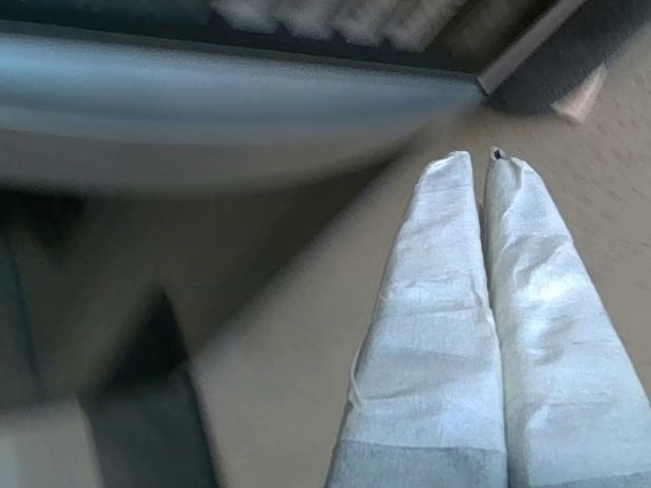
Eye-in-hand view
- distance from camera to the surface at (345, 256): 0.390 m.
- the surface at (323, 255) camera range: 0.405 m.
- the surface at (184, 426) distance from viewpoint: 0.593 m.
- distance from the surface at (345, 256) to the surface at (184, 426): 0.280 m.
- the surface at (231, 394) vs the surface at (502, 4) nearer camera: The surface at (502, 4).
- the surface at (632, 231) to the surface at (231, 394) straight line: 0.352 m.
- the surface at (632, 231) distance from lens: 0.243 m.
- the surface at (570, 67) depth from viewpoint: 0.249 m.
